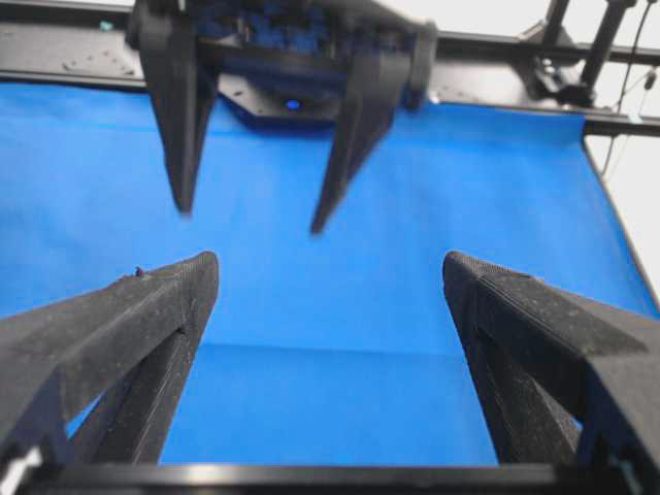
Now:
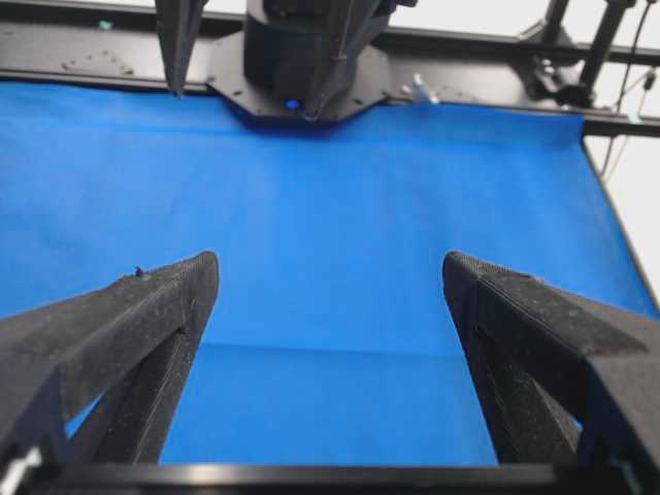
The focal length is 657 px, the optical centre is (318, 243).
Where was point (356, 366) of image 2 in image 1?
[356, 366]
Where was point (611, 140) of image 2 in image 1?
[611, 140]
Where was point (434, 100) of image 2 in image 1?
[435, 100]
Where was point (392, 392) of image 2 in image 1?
[392, 392]
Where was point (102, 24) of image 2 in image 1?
[103, 24]
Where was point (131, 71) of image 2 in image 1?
[132, 72]
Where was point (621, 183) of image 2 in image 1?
[621, 182]
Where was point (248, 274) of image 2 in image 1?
[247, 274]
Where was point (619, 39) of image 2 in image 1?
[619, 39]
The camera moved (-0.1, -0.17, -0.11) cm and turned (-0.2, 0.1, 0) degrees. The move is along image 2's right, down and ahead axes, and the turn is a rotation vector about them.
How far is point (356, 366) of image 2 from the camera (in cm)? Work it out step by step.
Same point in image 1: (356, 366)
Lens distortion: small
With the camera's turn undone = (356, 366) rotated by (0.2, -0.1, 0) degrees = (355, 364)
Shift in y = 364 - 366 = -2 px, too small to triangulate
Depth by eye: about 48.9 cm
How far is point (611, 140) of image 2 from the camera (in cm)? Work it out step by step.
Same point in image 1: (611, 140)
Lens distortion: small
With the camera's turn undone = (611, 140) rotated by (0.2, -0.1, 0) degrees = (610, 138)
Shift in y = 138 - 140 = -2 px, too small to triangulate
Depth by eye: about 70.7 cm
